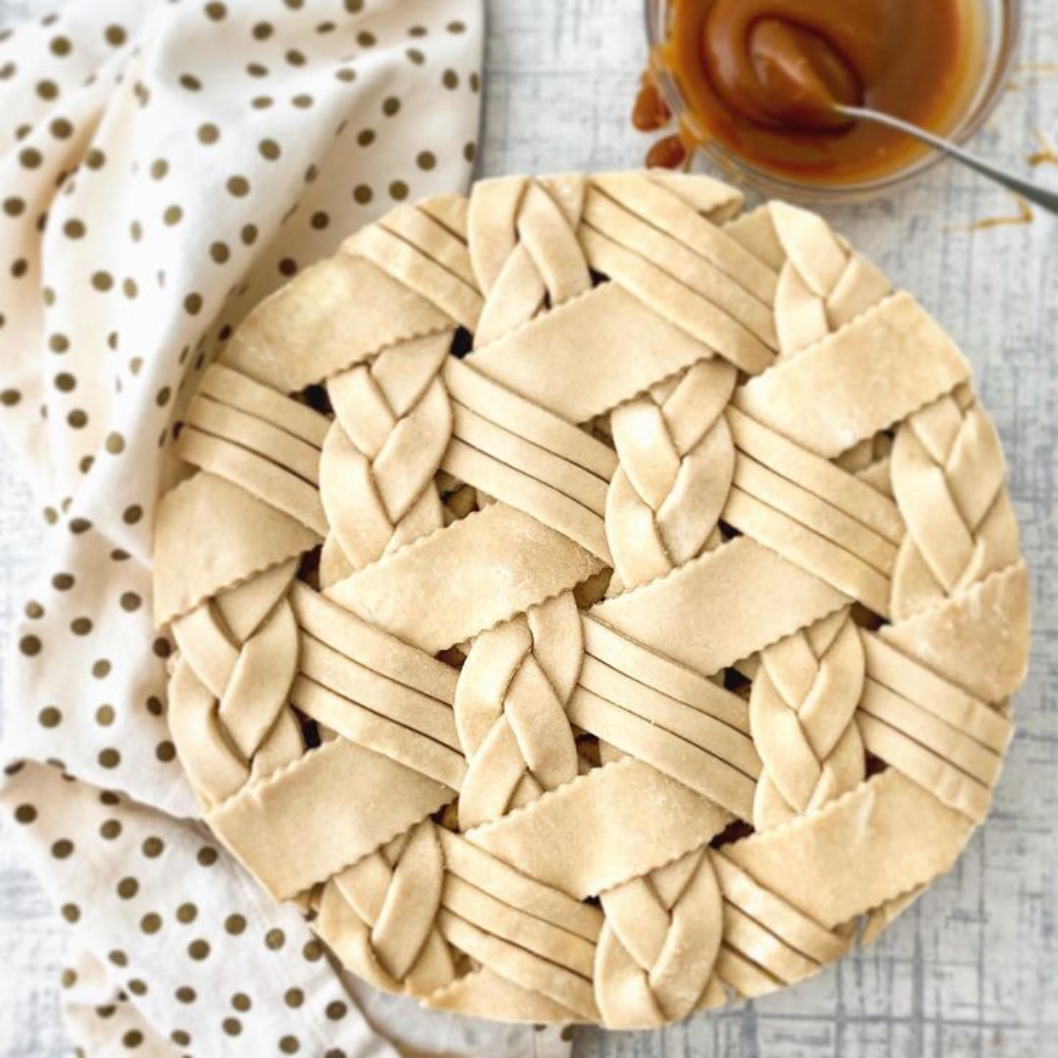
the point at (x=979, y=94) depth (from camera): 622 mm
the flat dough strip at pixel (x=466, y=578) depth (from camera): 559 mm
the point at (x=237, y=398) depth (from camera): 565 mm
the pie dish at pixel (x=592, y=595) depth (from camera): 570 mm
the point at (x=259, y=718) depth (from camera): 558 mm
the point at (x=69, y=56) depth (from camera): 638 mm
